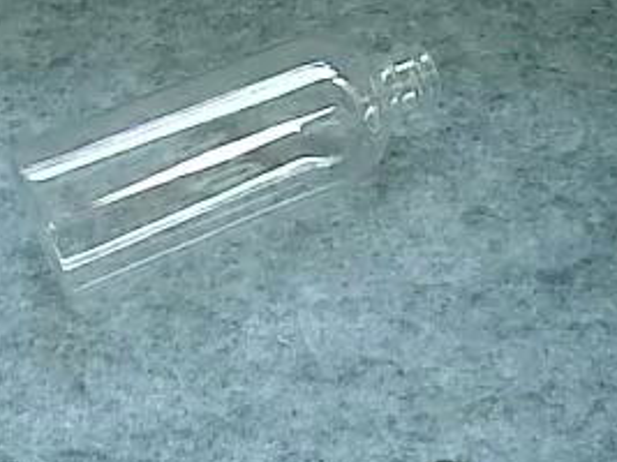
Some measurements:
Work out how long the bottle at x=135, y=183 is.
12.1 centimetres
